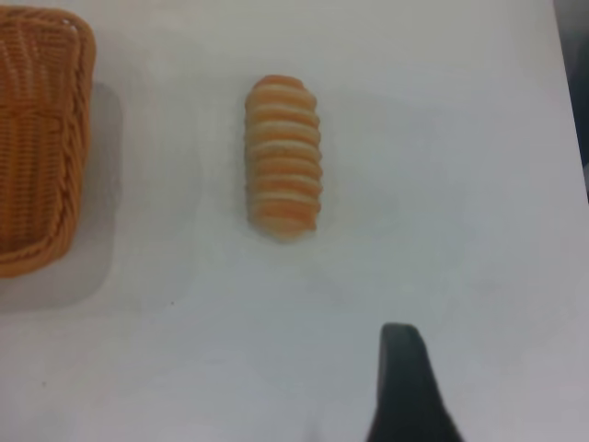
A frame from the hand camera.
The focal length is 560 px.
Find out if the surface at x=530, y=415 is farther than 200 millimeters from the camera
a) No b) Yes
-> b)
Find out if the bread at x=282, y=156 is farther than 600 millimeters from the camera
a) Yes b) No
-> b)
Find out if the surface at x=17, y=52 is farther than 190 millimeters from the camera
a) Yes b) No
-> a)
